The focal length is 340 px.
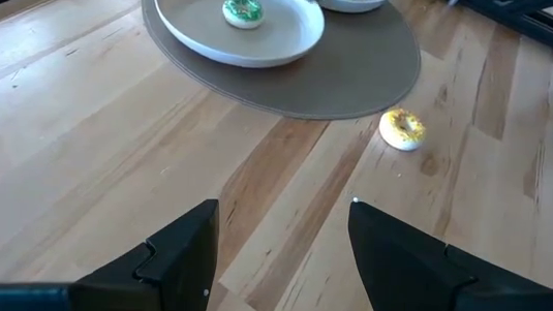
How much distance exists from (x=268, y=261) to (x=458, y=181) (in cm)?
22.5

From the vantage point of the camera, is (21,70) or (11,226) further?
(21,70)

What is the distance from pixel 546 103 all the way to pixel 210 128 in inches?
18.62

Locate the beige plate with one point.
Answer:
[186,33]

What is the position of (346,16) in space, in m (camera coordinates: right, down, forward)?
(0.102, -0.203, 0.494)

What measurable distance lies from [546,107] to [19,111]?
0.63m

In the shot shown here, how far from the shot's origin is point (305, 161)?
323 millimetres

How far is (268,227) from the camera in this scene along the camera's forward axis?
27.5cm

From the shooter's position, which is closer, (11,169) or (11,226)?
(11,226)

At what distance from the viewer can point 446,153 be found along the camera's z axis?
0.38 m

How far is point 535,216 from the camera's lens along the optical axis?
1.154ft

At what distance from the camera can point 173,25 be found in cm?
37.4

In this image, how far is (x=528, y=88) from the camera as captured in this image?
1.630ft

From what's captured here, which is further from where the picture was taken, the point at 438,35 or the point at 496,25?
the point at 496,25

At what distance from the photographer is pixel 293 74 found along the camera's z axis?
390 millimetres

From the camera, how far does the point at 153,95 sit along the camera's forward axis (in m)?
0.33

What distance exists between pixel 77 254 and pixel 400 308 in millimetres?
230

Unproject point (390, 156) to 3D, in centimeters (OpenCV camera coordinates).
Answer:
(11.7, 0.1, 35.2)
